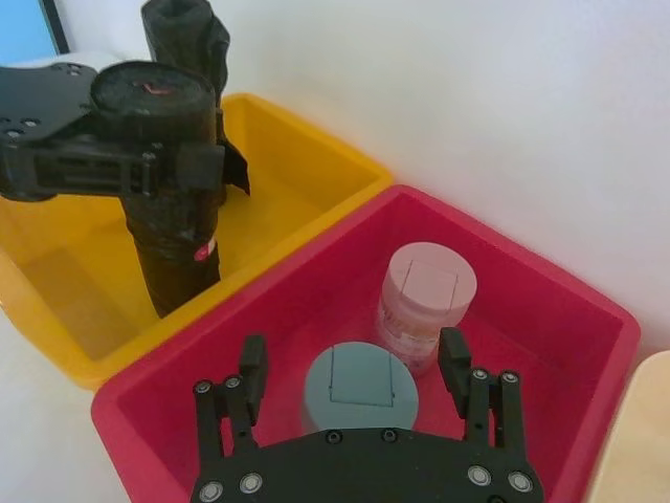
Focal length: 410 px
how far is the spot at pixel [326, 412] from the blue-lidded jar at [361, 381] in real life
(A) 20mm
(B) 41mm
(C) 5mm
(D) 10mm
Answer: (A)
Please give distance of the spot at pixel [533, 124] from the spot at pixel [651, 478].
(A) 221mm
(B) 428mm
Answer: (A)
If I'm looking through this camera, how far away is the blue-lidded jar at [361, 381]?
(A) 103mm
(B) 507mm
(C) 299mm
(D) 176mm
Answer: (D)
Of the spot at pixel [651, 478] and the spot at pixel [326, 412], which sits deeper in the scene?
(A) the spot at pixel [326, 412]
(B) the spot at pixel [651, 478]
Answer: (B)
Which is farther away in this picture, the spot at pixel [110, 108] or the spot at pixel [533, 124]?
(A) the spot at pixel [533, 124]
(B) the spot at pixel [110, 108]
Answer: (A)
Measure how far the spot at pixel [110, 108] and the spot at pixel [354, 180] are from each other.
(A) 1256mm
(B) 686mm
(C) 205mm
(D) 375mm
Answer: (C)
